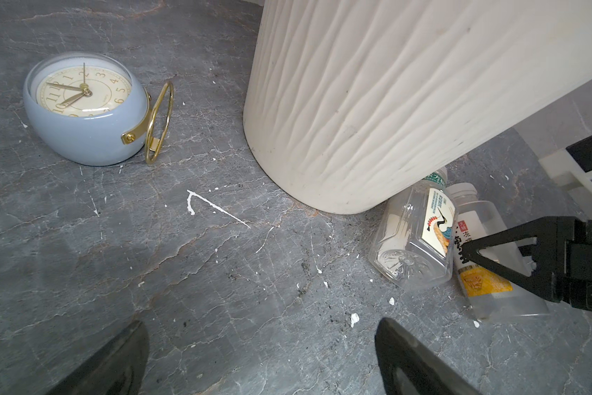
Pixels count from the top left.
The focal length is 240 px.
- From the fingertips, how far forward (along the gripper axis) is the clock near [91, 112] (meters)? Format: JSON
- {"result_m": 0.136}
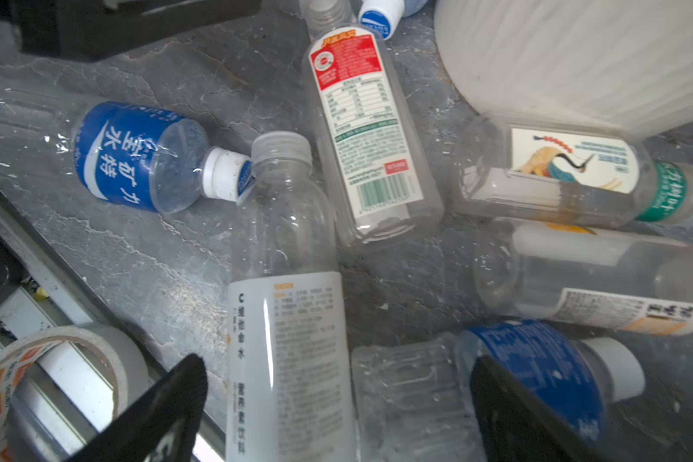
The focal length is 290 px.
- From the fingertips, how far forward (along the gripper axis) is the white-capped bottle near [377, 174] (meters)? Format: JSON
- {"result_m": 0.085}
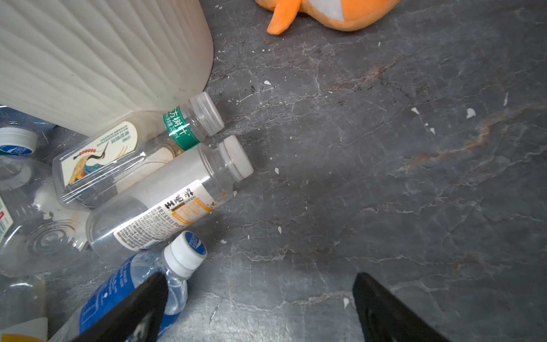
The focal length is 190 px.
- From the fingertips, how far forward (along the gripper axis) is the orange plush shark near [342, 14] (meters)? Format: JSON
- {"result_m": 0.163}
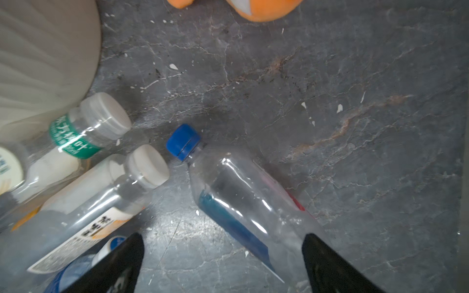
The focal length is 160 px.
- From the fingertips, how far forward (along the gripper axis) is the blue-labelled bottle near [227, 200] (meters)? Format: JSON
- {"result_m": 0.044}
